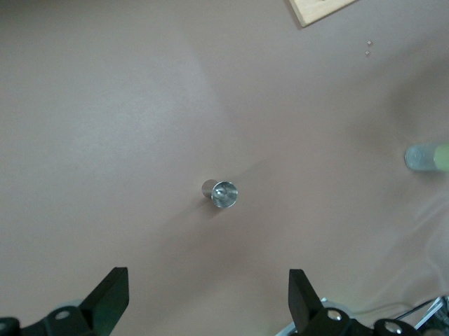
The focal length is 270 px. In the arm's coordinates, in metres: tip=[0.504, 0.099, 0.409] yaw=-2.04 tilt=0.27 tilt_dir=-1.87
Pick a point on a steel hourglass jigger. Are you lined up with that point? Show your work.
Steel hourglass jigger: at (223, 192)
Spot straight below the gripper: (170, 193)
Gap right in the picture ≈ 0.090 m
Gap up in the picture ≈ 0.009 m
Picture right, in the arm's axes = (cos(yaw), sin(yaw)) = (cos(-2.04), sin(-2.04)) = (-0.452, -0.892)
Picture up, in the arm's axes = (-sin(yaw), cos(yaw)) = (0.892, -0.452)
Move = gap right * picture right + gap up * picture up = 0.090 * (-0.452, -0.892) + 0.009 * (0.892, -0.452) = (-0.033, -0.084) m
Goal = tip + move = (0.504, 0.099) + (-0.033, -0.084) = (0.471, 0.015) m
Length of the move = sqrt((-0.033)^2 + (-0.084)^2) = 0.090 m
Lined up (within 0.02 m)? 0.090 >= 0.02, so no
